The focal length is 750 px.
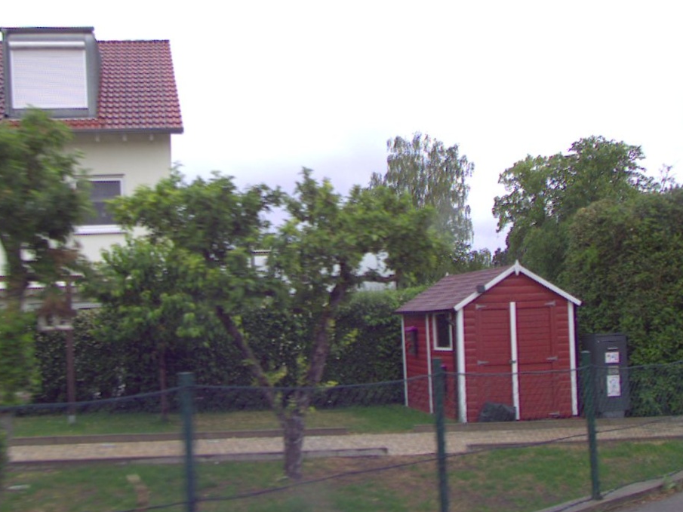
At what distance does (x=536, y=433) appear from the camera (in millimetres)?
10270

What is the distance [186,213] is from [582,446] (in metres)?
5.28

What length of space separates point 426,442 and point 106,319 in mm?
5665

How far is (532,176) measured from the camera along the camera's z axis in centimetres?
7354

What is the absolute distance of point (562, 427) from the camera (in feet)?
35.7

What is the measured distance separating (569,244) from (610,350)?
9.32 ft

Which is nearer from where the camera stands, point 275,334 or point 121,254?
point 121,254

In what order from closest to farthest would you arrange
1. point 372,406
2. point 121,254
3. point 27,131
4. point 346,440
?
point 27,131 < point 346,440 < point 121,254 < point 372,406

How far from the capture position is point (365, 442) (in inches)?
368

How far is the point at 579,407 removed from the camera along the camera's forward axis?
11.6 m

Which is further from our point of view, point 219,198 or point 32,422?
point 32,422

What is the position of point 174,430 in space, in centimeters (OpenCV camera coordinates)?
(-225, 226, 976)

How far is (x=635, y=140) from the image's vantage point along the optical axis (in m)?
67.0

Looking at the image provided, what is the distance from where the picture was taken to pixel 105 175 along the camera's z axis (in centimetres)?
1646

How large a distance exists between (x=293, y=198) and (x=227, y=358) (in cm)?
595

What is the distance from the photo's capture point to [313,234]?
721cm

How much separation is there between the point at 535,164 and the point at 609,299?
2445 inches

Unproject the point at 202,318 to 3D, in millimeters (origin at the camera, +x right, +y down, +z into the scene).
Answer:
(-2111, 917, 11186)

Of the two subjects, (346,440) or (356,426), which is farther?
(356,426)

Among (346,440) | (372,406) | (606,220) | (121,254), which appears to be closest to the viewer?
(346,440)

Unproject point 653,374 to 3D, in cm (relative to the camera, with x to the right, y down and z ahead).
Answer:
(463, 174, 1184)

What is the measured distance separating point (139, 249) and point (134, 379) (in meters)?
3.11

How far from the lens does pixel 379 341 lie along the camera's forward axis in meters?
13.9
